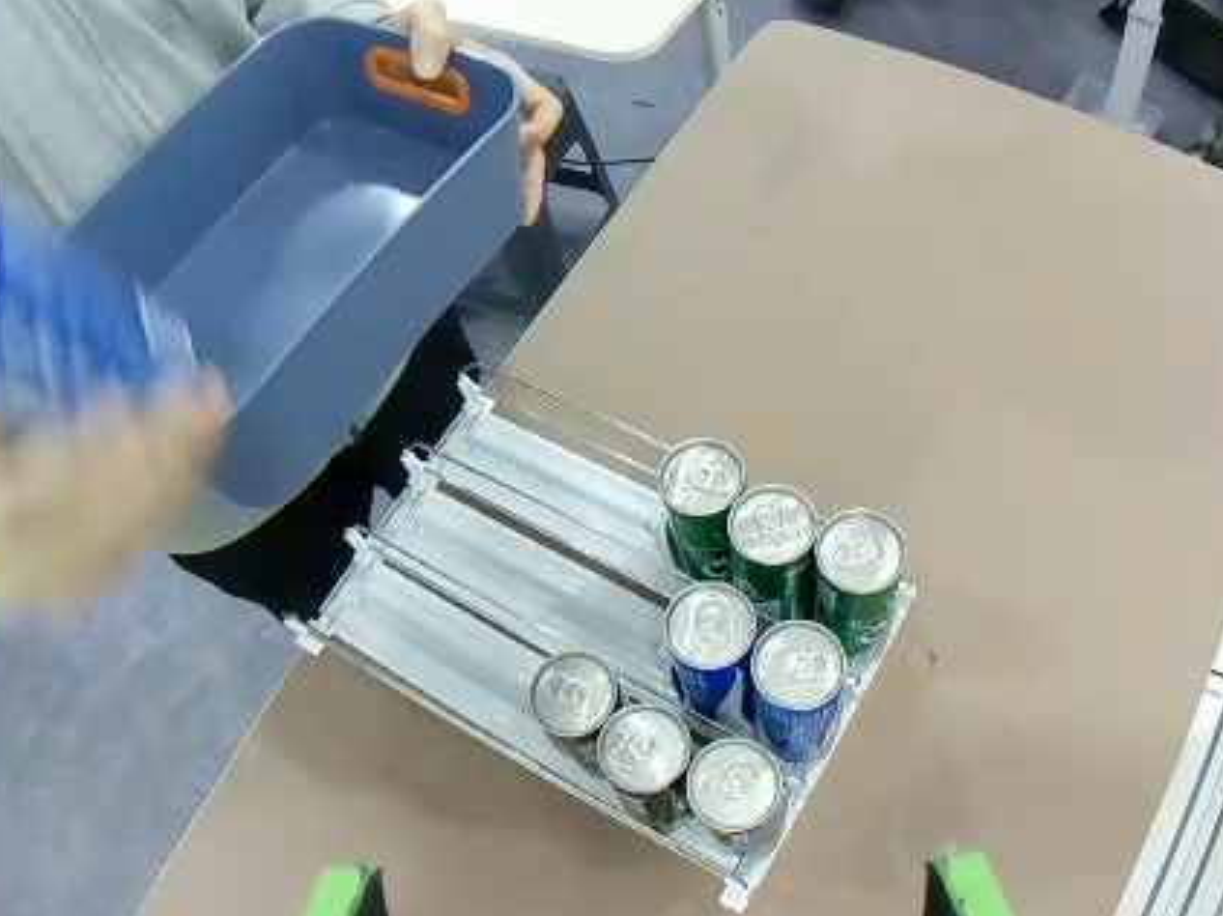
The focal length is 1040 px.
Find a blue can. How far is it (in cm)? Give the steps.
Position in the image: (801, 665)
Endpoints: (754, 692), (841, 692)
Span in the image = 841 - 754 = 87 px
Physical span ~ 4.7 cm
Distance = focal length * physical span / span in the image = 1040 * 4.7 / 87 = 56.2 cm
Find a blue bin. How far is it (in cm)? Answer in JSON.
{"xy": [328, 195], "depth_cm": 62.5}
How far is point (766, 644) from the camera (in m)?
0.565
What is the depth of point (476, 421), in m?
0.807
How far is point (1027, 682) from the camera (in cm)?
68.3
